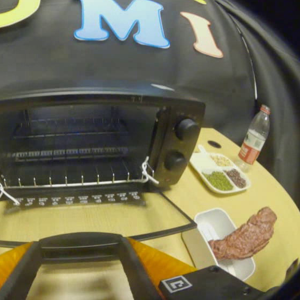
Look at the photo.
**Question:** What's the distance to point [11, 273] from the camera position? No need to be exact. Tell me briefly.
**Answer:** It's 5 centimeters away.

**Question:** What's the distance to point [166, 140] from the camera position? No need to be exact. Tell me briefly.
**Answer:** It's 27 centimeters away.

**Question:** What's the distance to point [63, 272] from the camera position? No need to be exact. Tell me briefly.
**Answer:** It's 15 centimeters away.

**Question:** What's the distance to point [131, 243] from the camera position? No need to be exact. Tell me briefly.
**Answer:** It's 13 centimeters away.

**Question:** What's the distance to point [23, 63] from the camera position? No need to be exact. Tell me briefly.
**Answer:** It's 37 centimeters away.

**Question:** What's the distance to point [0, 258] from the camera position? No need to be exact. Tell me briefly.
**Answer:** It's 6 centimeters away.

